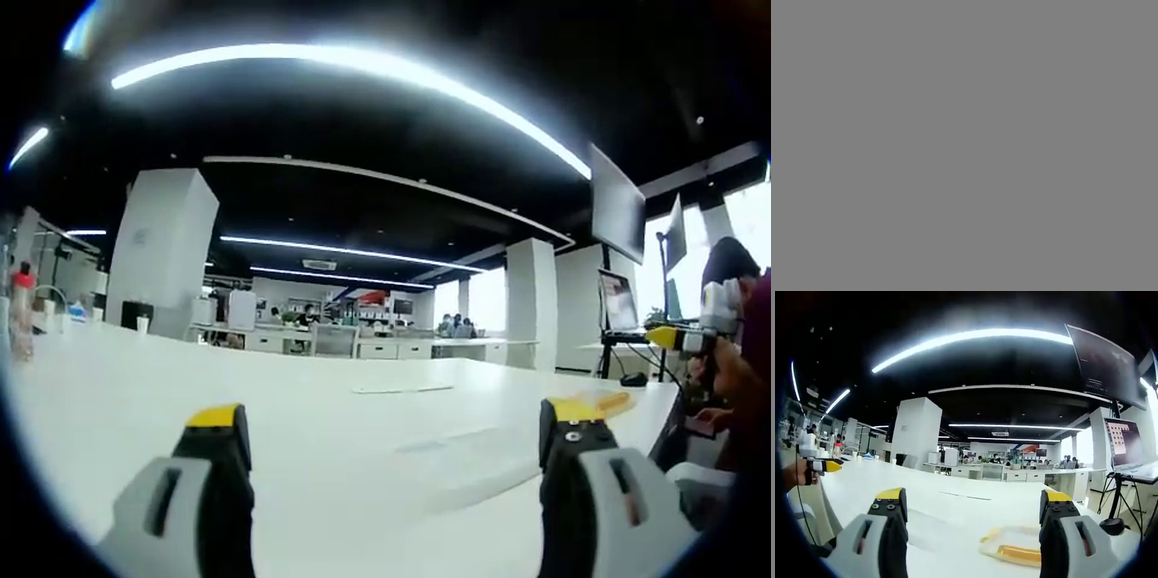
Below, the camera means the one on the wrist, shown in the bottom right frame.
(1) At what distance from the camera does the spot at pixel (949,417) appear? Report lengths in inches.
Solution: It's 193.2 inches away.
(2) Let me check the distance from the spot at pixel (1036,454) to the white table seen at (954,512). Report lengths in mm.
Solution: approx 5250 millimeters
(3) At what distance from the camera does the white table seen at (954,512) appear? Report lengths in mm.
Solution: Depth: 396 millimeters.
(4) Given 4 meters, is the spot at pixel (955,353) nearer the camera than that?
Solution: Yes
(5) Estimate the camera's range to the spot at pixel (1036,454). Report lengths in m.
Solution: I'd say 4.865 meters.
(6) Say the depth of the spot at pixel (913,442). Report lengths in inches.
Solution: Estimated at 121.3 inches.
